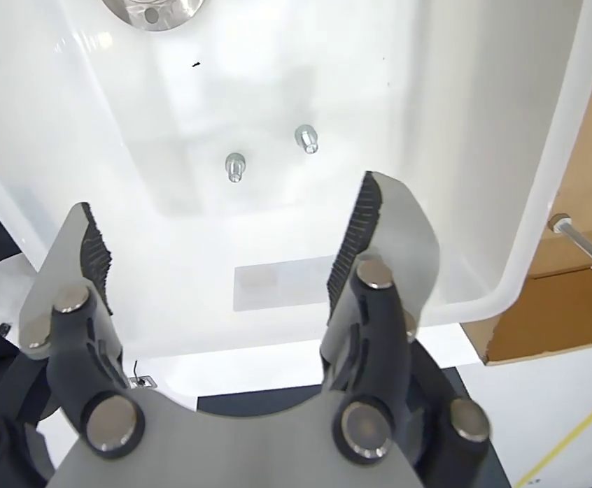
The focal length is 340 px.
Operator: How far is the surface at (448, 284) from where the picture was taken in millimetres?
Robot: 180
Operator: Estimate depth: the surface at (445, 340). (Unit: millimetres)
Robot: 371
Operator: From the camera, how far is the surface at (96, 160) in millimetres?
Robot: 193
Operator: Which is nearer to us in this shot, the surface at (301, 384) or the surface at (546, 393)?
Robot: surface at (301, 384)
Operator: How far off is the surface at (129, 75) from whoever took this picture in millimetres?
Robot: 162
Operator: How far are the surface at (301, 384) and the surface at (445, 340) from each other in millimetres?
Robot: 162
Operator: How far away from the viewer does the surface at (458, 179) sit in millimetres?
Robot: 233
